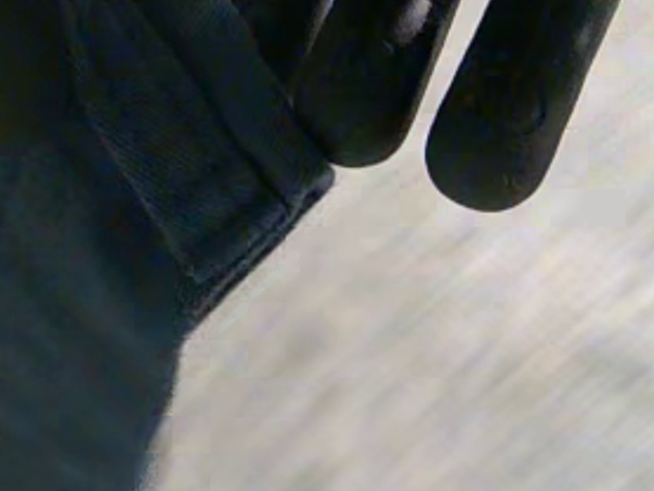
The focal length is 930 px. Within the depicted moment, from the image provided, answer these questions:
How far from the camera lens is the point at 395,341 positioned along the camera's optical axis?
58.6 cm

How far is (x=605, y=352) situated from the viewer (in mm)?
583

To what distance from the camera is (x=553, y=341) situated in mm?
585

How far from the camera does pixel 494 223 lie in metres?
0.606

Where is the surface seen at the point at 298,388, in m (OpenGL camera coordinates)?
(-0.019, -0.086, -0.579)

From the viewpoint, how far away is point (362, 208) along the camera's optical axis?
60.9 cm

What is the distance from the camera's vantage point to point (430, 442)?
56.9 centimetres

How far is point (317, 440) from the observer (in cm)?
57.0

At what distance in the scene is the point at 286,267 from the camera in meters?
0.600

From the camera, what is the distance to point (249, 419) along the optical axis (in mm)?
574

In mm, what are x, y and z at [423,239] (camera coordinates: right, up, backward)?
(59, 5, -603)

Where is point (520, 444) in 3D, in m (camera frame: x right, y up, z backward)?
(0.110, -0.115, -0.569)
